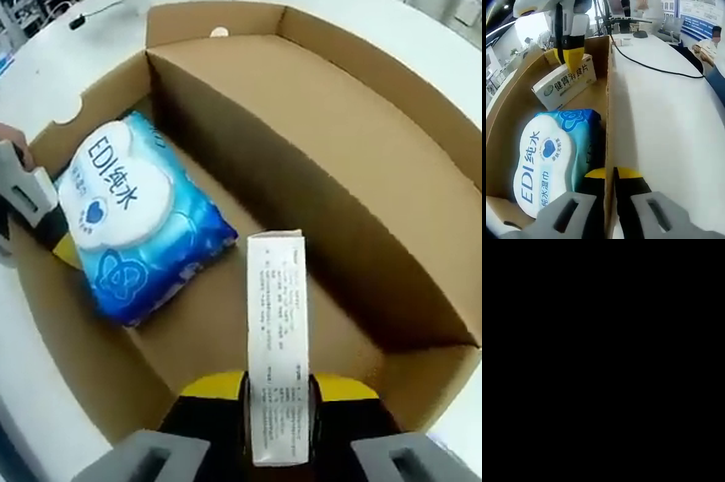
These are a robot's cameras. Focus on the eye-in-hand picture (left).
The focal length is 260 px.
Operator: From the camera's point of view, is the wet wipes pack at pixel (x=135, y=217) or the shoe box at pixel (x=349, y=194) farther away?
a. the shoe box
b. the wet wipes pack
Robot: b
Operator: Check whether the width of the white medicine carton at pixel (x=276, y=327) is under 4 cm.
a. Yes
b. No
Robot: a
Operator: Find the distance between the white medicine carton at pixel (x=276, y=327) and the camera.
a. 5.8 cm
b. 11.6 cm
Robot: b
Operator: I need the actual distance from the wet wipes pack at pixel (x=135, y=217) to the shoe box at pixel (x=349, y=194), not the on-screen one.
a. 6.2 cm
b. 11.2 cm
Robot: b
